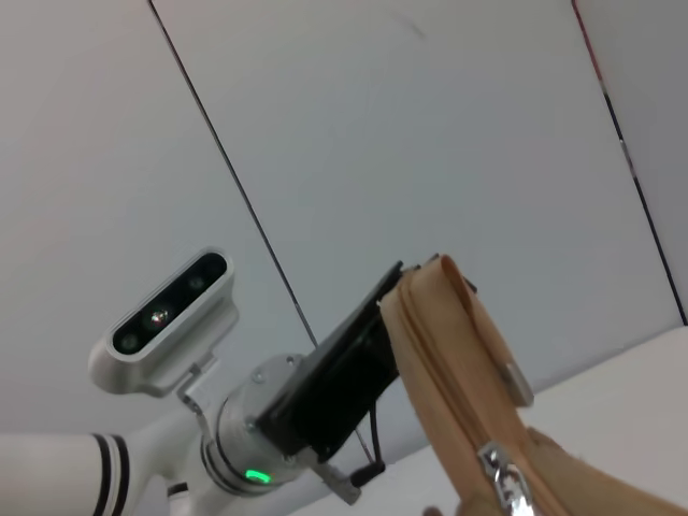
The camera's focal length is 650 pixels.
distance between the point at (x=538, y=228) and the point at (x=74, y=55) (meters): 0.502
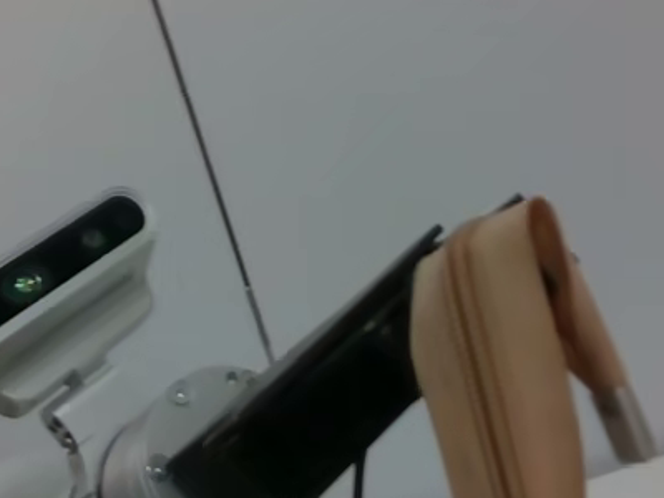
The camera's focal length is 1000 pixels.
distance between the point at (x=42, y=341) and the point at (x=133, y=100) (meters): 0.358
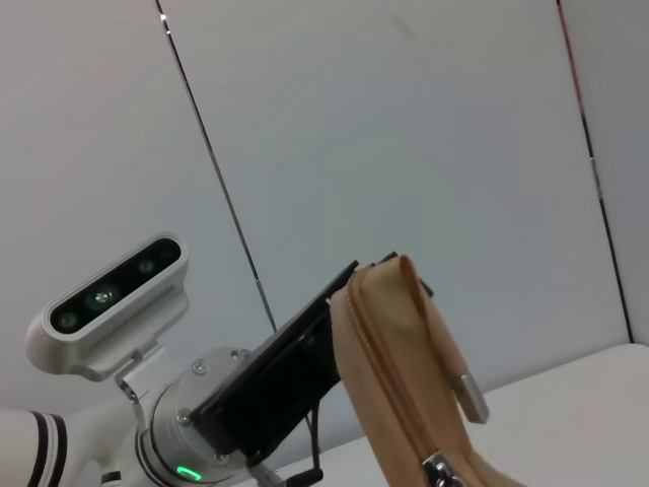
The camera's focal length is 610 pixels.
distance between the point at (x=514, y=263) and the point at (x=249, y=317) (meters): 0.304
